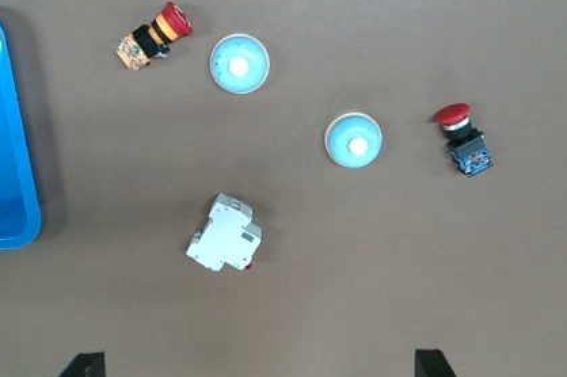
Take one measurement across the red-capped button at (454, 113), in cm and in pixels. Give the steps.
True span ≈ 3.9 cm
Edges: (435, 121), (469, 108)
Apparent span = √((469 − 435)² + (121 − 108)²) = 36 px
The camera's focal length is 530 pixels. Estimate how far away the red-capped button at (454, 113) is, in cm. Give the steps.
Distance = focal length × true span ÷ apparent span = 530 × 3.9 ÷ 36 = 57.4 cm
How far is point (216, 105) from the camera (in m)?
0.588
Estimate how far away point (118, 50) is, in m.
0.544
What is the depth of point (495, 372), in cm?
69.3
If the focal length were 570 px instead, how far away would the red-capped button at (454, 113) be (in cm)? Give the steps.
Distance = focal length × true span ÷ apparent span = 570 × 3.9 ÷ 36 = 61.8 cm
